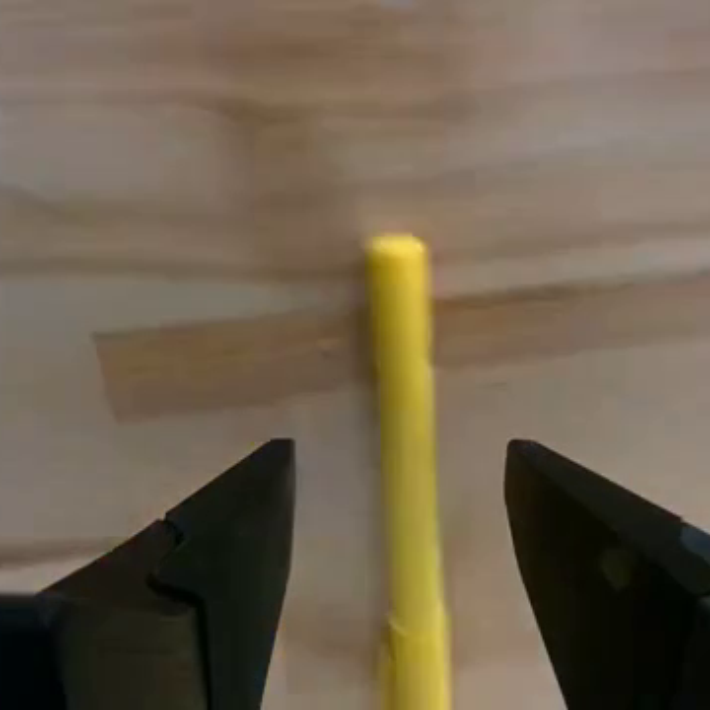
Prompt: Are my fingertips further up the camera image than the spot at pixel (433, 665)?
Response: yes

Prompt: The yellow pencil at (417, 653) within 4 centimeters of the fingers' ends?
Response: no

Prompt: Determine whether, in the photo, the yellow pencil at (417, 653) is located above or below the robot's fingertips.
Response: below

